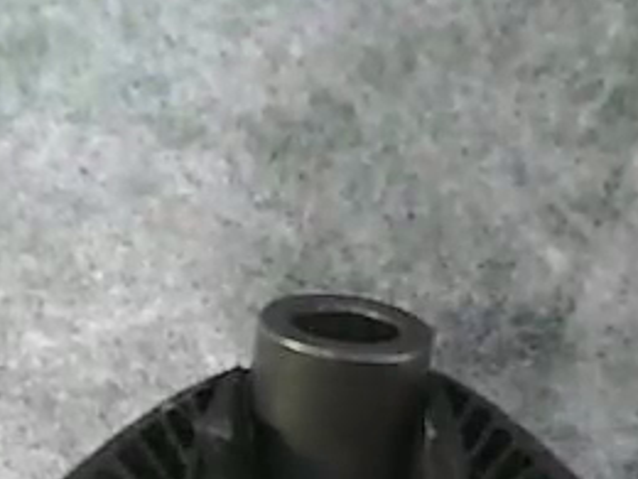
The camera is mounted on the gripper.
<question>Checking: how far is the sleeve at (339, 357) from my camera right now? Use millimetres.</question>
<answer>107 mm.</answer>
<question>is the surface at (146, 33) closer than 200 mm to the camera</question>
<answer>Yes.</answer>
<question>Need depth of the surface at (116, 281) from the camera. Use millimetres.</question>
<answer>130 mm.</answer>
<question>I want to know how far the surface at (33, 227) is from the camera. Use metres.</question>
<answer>0.129 m.</answer>
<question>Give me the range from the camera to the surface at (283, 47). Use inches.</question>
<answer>4.8 in.</answer>
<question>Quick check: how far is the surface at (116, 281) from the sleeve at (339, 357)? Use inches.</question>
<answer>1.4 in.</answer>
